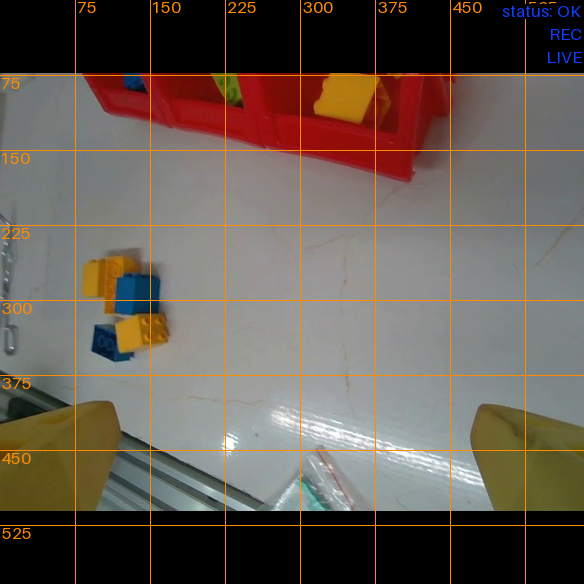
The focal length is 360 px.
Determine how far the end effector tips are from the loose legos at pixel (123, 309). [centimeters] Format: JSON {"value_cm": 32.0}
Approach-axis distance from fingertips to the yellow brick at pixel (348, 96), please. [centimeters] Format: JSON {"value_cm": 20.9}
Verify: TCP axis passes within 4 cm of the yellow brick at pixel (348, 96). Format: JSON {"value": false}
